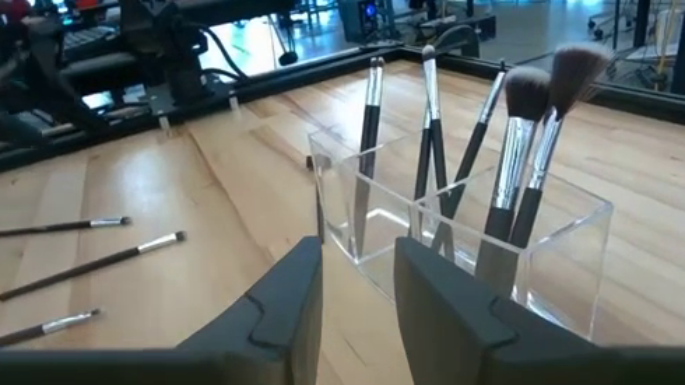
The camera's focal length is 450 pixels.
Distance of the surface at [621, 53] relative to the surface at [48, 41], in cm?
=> 342.6
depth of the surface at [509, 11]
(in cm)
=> 478.0
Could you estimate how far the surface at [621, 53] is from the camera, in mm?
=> 3008
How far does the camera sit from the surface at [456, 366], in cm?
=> 7.3
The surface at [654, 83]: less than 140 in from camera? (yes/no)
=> yes
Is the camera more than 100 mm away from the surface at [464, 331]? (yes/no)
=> no
